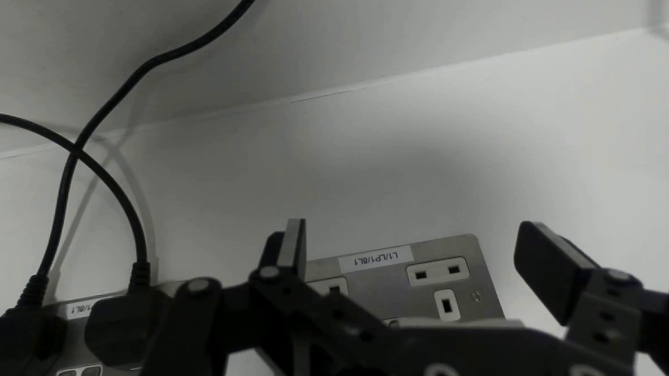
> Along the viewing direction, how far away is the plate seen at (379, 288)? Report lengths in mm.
The camera is 259 mm from the plate seen at (379, 288).
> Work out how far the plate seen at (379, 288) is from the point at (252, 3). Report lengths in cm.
21.5 cm
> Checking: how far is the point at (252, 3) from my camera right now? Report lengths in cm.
Looks like 26.9 cm.
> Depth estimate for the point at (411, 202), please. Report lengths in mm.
Depth: 290 mm.
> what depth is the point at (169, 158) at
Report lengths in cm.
About 34.6 cm from the camera.
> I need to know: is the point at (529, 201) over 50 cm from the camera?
no
